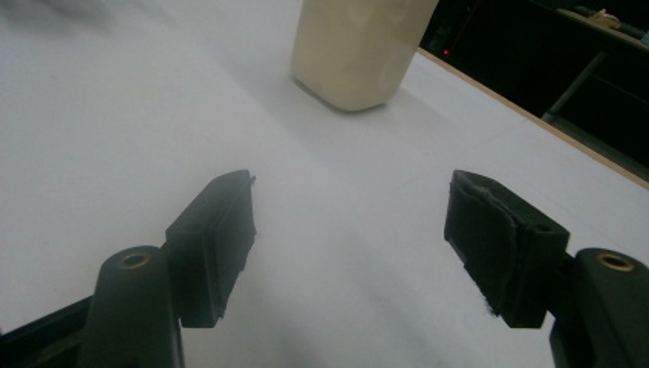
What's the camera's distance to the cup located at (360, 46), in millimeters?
Roughly 233 mm.
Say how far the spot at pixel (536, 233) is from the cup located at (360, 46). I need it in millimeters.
Roughly 197 mm.
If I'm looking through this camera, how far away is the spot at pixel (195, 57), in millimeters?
Roughly 276 mm.
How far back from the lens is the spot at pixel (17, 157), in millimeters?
Roughly 156 mm.
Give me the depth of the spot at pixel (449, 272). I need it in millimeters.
Roughly 179 mm.
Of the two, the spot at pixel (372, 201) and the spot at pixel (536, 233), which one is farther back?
The spot at pixel (372, 201).
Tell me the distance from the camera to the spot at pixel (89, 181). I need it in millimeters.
Roughly 157 mm.
